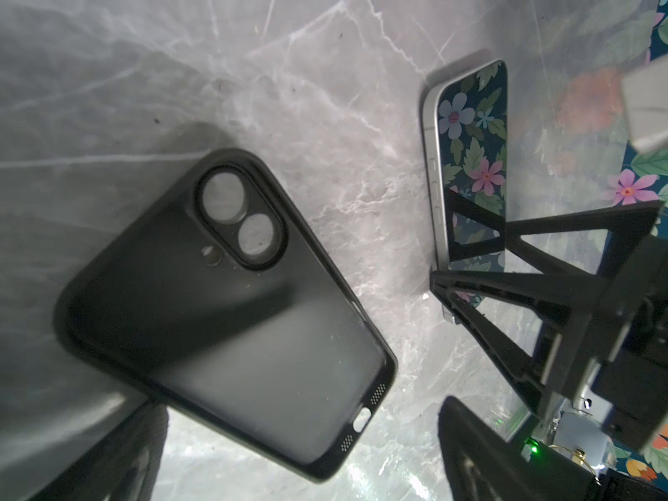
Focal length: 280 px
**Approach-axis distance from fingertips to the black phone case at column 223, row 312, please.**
0.024 metres forward.

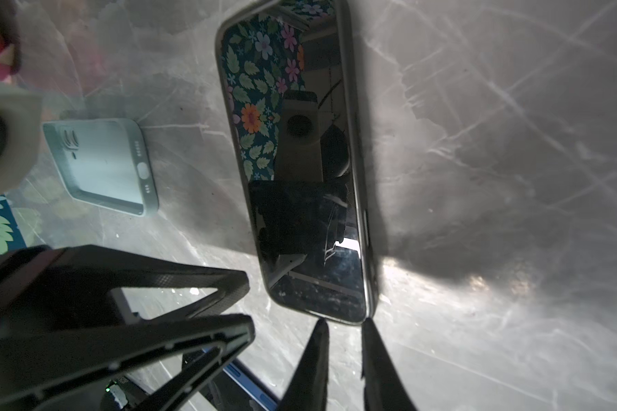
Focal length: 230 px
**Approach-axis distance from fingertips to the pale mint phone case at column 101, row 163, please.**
0.145 metres forward.

